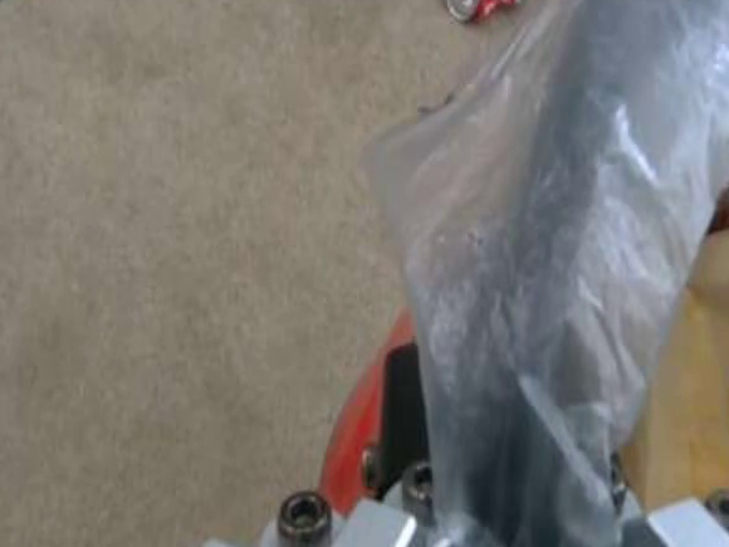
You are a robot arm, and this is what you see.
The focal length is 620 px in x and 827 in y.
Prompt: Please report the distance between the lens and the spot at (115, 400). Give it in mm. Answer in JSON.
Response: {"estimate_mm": 451}

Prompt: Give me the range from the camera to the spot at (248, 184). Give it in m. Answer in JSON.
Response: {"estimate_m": 0.59}

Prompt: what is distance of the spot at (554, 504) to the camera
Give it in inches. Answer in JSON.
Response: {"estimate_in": 3}

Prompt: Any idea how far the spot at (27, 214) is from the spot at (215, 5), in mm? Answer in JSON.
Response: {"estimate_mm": 293}

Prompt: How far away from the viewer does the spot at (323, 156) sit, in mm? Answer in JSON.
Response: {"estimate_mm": 630}

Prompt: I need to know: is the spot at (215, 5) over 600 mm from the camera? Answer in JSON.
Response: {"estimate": true}

